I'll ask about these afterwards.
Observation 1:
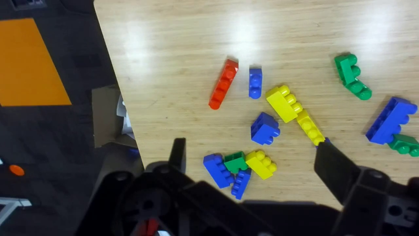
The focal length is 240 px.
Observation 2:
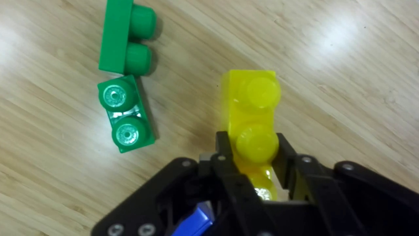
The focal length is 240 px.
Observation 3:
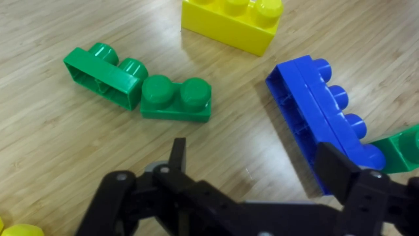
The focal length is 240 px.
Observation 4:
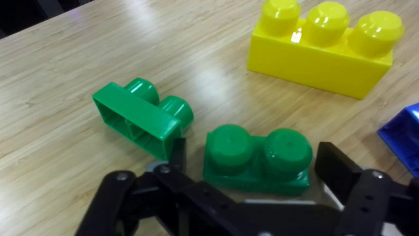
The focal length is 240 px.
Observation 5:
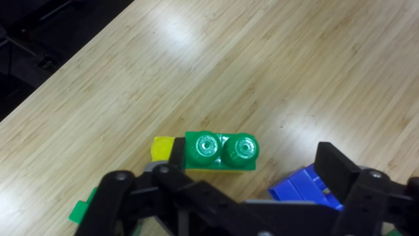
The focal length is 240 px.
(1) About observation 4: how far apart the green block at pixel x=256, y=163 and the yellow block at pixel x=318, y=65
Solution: Estimated: 9.1 cm.
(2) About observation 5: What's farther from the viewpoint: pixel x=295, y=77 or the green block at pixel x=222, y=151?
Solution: Pixel x=295, y=77 is the farther one.
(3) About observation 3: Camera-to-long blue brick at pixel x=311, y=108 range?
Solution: Roughly 21.0 cm from the viewpoint.
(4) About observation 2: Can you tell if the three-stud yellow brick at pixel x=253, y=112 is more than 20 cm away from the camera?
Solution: No
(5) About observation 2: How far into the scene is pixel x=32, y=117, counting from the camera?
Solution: The camera is 21.3 cm from pixel x=32, y=117.
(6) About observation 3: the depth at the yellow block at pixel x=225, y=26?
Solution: I'd say 23.6 cm.
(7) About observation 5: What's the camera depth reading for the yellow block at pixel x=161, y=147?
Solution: I'd estimate 22.1 cm.
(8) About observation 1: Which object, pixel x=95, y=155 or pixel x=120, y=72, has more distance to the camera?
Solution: Pixel x=95, y=155 is further.
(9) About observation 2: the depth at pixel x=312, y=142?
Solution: Somewhere near 25.6 cm.
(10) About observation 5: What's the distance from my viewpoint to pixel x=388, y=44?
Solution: That's 30.4 cm.
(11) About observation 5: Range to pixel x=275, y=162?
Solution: The camera is 26.8 cm from pixel x=275, y=162.
